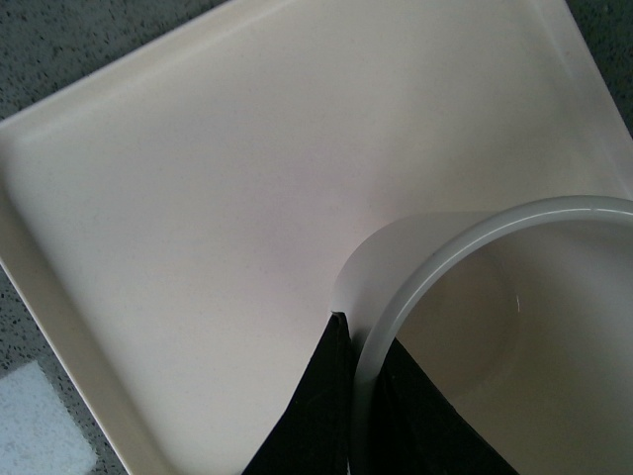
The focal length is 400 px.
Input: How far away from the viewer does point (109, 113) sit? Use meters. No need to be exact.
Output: 0.20 meters.
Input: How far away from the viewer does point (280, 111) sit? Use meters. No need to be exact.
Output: 0.20 meters.
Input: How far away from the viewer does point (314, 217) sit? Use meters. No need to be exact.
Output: 0.21 meters.
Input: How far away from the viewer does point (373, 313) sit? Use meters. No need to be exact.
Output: 0.08 meters.
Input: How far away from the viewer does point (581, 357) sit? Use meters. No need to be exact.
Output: 0.13 meters.
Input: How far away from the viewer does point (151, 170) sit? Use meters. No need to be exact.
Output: 0.20 meters.
